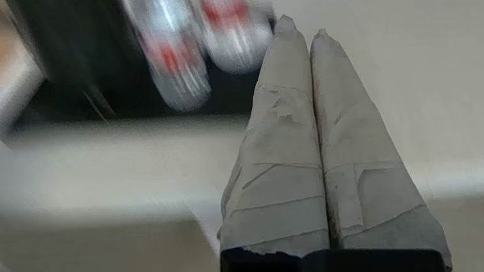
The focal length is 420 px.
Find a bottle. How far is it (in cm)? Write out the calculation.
Position in the image: (163, 13)
Edges: (134, 21), (189, 4)
Span in pixels = sqrt((189 - 134)^2 + (21 - 4)^2) = 58 px
Actual span ≈ 7.1 cm
Distance = focal length * actual span / span in pixels = 420 * 7.1 / 58 = 51.4 cm
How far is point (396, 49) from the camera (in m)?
0.561
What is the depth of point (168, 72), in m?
0.520
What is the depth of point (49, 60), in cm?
54.1
